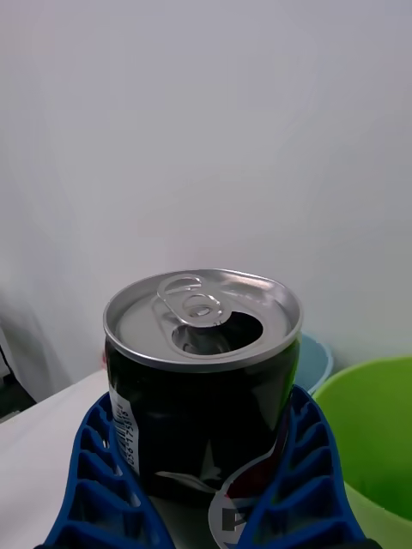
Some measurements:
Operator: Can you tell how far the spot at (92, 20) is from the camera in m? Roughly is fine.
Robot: 0.47
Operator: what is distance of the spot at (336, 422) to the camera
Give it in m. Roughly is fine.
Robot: 0.28
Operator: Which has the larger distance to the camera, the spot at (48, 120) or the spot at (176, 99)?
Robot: spot at (48, 120)
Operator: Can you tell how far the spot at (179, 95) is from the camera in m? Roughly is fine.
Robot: 0.41
